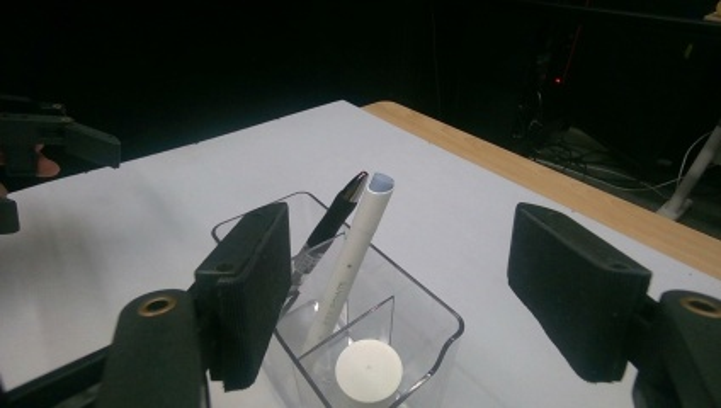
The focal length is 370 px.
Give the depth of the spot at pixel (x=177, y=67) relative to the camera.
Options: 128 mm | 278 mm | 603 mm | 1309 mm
603 mm

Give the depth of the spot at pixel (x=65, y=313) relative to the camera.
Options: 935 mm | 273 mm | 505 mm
273 mm

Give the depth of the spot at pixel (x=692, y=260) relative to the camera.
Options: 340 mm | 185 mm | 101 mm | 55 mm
340 mm

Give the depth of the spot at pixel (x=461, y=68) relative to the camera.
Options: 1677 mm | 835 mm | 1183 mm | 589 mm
1677 mm

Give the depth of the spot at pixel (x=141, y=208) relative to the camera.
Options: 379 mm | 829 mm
379 mm

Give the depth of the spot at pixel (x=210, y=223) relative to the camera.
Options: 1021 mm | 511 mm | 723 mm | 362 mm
362 mm

